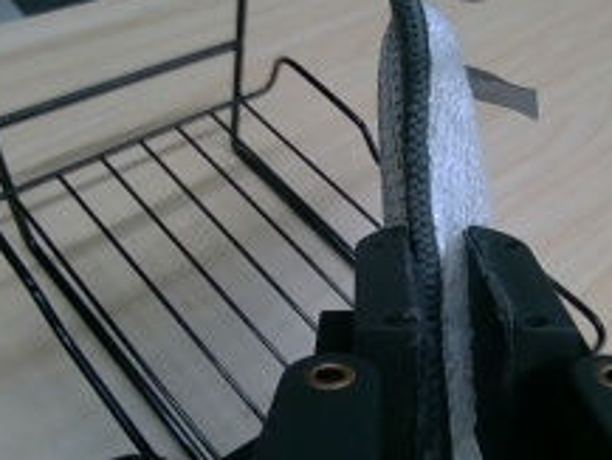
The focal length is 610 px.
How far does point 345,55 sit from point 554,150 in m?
0.142

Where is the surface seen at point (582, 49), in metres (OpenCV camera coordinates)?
(0.203, -0.133, 0.429)

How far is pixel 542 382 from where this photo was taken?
0.074 meters

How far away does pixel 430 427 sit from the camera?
0.084 meters

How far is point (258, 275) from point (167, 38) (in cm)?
16.7

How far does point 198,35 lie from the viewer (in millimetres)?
369

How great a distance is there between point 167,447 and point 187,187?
0.124m

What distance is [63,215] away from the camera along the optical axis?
28.0 cm

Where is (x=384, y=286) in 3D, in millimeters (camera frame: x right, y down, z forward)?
(11, 8, 86)

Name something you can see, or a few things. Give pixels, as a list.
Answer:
- insole (435,165)

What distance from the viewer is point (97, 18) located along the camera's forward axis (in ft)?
1.196

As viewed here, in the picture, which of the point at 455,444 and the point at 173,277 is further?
the point at 173,277

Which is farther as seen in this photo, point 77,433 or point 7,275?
point 7,275

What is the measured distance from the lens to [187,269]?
0.272 metres

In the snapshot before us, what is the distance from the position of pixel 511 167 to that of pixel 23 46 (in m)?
0.271

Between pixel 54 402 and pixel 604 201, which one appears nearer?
pixel 54 402

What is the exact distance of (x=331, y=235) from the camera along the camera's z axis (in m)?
0.290

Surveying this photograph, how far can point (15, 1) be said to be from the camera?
1535mm
